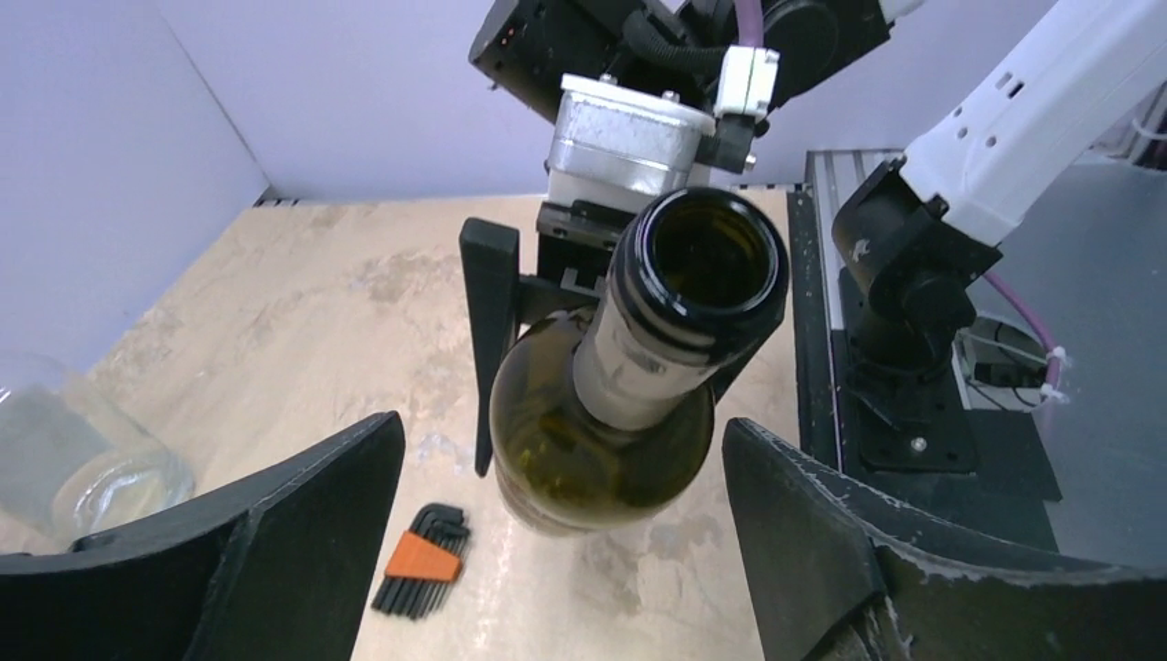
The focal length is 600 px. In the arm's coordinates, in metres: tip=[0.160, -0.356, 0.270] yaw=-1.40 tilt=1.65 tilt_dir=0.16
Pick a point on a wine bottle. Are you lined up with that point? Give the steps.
Wine bottle: pixel (602, 395)
Where the gripper would land if lowered vertically: (589, 504)
Offset right in the image ≈ 0.012 m
Offset up in the image ≈ 0.000 m
Image right, in the arm's axes = (cos(yaw), sin(yaw)) = (cos(-1.40), sin(-1.40)) = (0.170, -0.985)
Image up, in the arm's axes = (-sin(yaw), cos(yaw)) = (0.985, 0.170)
Move = offset right × image right + offset up × image up = 0.012 × (0.170, -0.985) + 0.000 × (0.985, 0.170) = (0.002, -0.012) m
New position = tip + move = (0.160, -0.356) + (0.002, -0.012) = (0.162, -0.368) m
Length of the move = √(0.002² + (-0.012)²) = 0.012 m
Lined up (within 0.02 m)? 0.012 < 0.02, so yes
